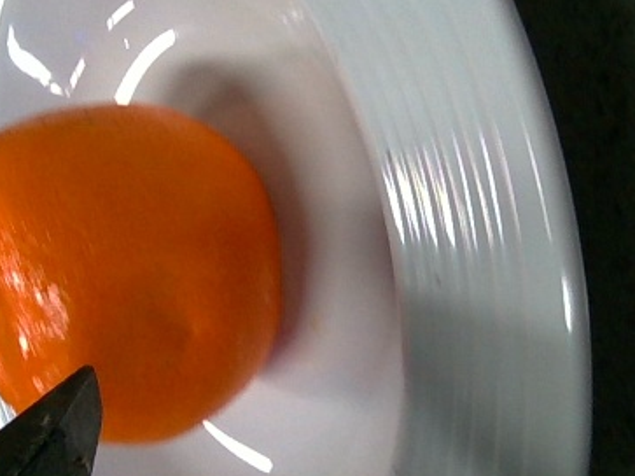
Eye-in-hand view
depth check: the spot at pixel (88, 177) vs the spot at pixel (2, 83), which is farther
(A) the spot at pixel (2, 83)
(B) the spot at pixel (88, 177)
(A) the spot at pixel (2, 83)

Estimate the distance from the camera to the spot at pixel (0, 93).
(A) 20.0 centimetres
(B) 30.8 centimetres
(A) 20.0 centimetres

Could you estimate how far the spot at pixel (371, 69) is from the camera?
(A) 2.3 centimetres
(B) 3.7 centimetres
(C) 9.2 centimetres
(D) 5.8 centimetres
(C) 9.2 centimetres

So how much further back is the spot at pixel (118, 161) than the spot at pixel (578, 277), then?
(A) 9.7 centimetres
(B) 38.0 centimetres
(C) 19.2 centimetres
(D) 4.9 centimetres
(D) 4.9 centimetres

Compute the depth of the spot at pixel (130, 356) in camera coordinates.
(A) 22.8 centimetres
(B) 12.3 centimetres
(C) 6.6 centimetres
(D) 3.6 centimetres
(B) 12.3 centimetres

